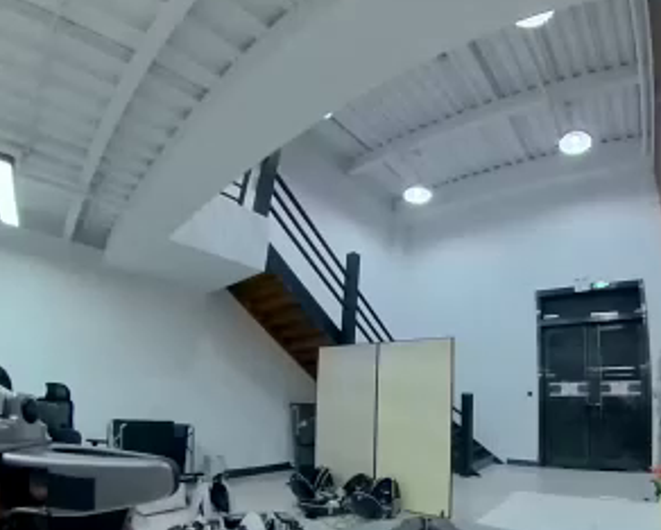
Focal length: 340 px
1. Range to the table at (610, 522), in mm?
636 millimetres
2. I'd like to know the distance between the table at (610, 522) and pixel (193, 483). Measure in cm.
401.6 centimetres
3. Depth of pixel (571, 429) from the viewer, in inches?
168.9 inches
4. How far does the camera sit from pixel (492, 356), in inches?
225.1 inches
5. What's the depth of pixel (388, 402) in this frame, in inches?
131.8 inches
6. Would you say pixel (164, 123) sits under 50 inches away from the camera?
no
